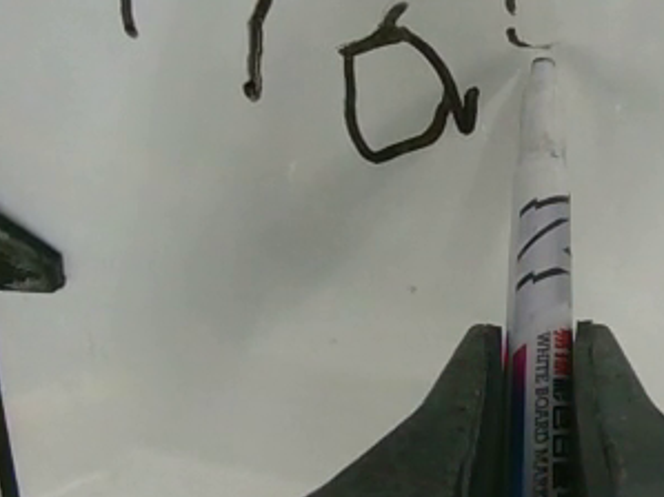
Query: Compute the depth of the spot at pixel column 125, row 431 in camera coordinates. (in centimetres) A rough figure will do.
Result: about 30 cm
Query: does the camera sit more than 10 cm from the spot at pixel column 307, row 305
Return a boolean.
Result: true
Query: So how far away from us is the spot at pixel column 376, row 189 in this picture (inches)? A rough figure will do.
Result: about 9 in
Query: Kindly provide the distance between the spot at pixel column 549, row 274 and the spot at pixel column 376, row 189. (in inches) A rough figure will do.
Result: about 4 in
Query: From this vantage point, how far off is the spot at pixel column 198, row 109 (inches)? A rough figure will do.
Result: about 9 in
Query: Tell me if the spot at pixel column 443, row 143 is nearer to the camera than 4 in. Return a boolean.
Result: false
